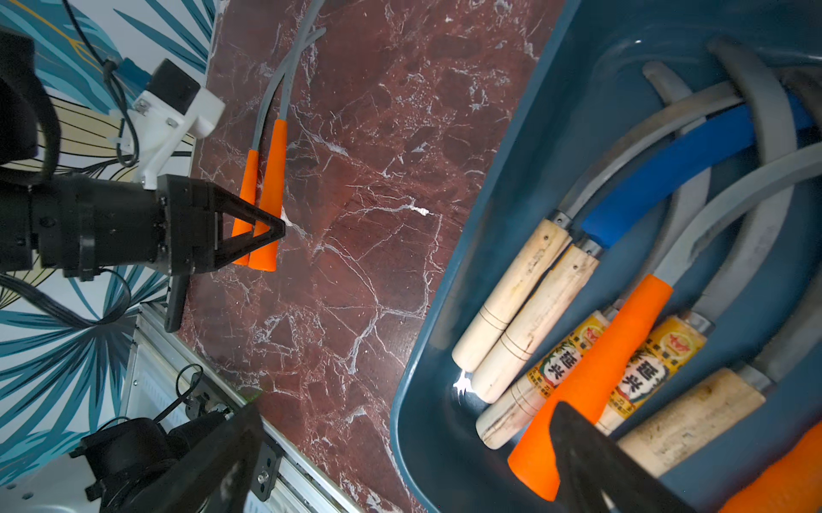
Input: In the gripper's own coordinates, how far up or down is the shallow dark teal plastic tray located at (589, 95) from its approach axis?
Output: up 9.0cm
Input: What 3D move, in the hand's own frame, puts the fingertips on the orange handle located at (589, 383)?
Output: right 11.4cm, then down 6.0cm, then forward 6.4cm
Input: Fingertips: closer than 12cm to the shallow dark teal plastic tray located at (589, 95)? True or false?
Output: false
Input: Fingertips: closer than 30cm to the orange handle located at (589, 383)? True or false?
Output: true
